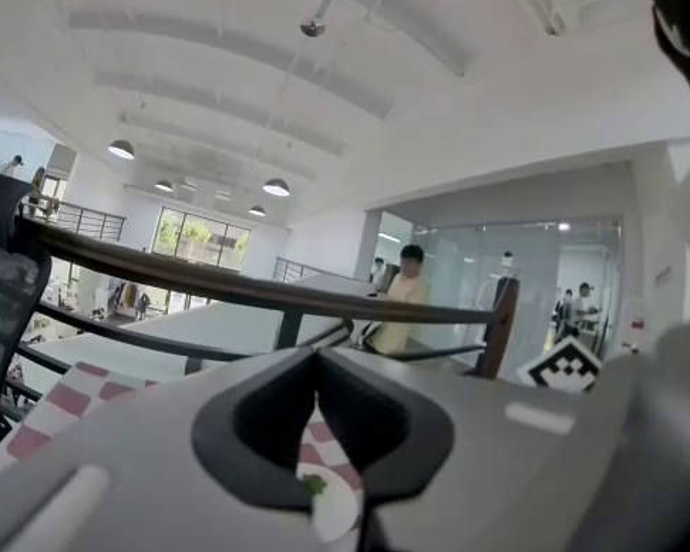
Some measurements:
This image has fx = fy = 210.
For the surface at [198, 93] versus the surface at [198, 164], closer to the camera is the surface at [198, 93].
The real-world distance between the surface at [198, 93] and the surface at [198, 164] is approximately 212 centimeters.
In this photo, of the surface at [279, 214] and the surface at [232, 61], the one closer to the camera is the surface at [232, 61].
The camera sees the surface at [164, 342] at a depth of 44 centimeters.
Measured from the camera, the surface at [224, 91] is 233 centimeters away.
